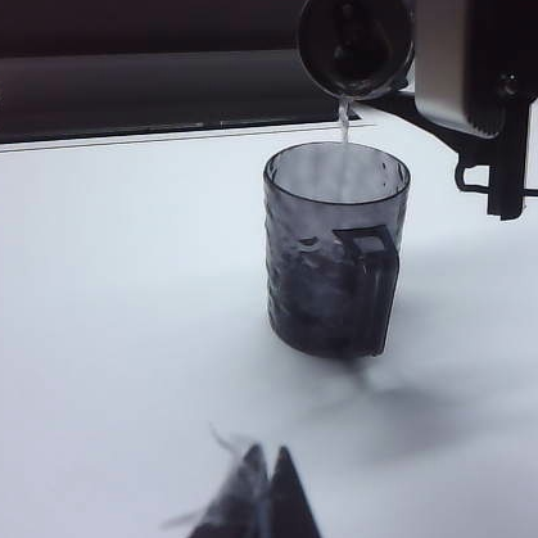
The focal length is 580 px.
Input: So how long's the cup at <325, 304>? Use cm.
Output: Roughly 11.8 cm.
